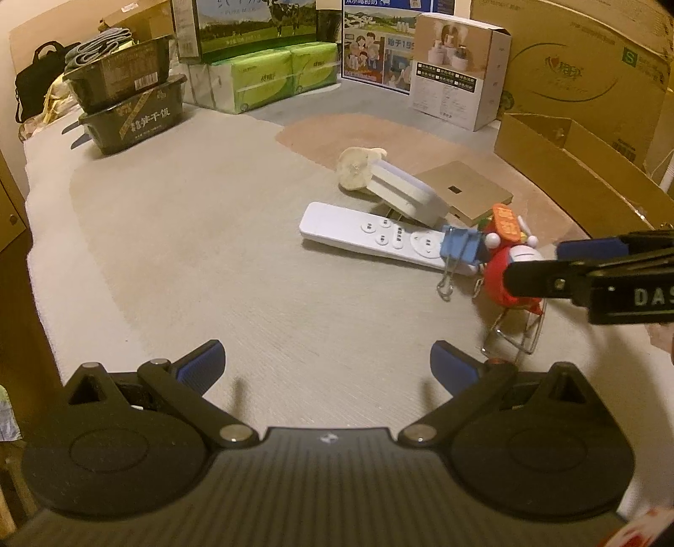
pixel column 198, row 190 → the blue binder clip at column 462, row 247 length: 27.1 centimeters
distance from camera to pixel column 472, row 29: 33.0 centimeters
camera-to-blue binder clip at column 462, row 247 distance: 20.8 centimeters
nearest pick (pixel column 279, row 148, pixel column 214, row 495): pixel column 214, row 495
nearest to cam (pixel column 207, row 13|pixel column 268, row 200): pixel column 268, row 200
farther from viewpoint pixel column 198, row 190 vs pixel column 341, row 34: pixel column 341, row 34
